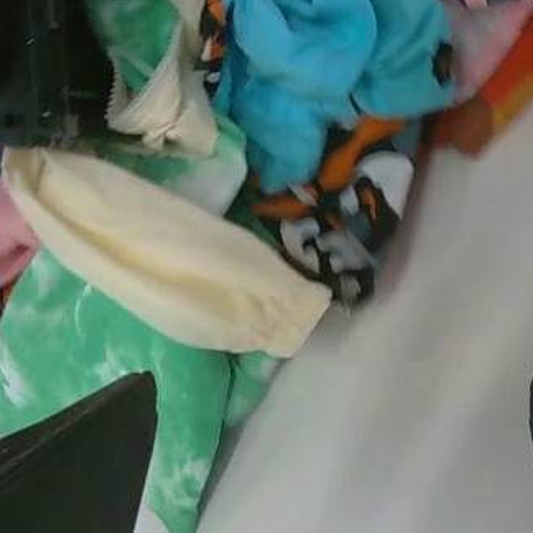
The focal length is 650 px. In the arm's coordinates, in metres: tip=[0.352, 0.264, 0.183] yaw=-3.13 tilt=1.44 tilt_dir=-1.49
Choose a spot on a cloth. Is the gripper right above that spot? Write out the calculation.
Cloth: pixel (341, 37)
Where the gripper would land: (520, 521)
Offset right in the picture ≈ -0.026 m
Offset up in the picture ≈ 0.203 m
Picture right, in the arm's axes = (cos(yaw), sin(yaw)) = (cos(-3.13), sin(-3.13)) = (-1.000, -0.012)
Picture up, in the arm's axes = (-sin(yaw), cos(yaw)) = (0.012, -1.000)
Move = offset right × picture right + offset up × picture up = -0.026 × (-1.000, -0.012) + 0.203 × (0.012, -1.000) = (0.028, -0.203) m
New position = tip + move = (0.352, 0.264) + (0.028, -0.203) = (0.380, 0.061) m
Length of the move = √(0.028² + (-0.203)²) = 0.205 m
Lined up (within 0.02 m)? 0.205 ≥ 0.02, so no
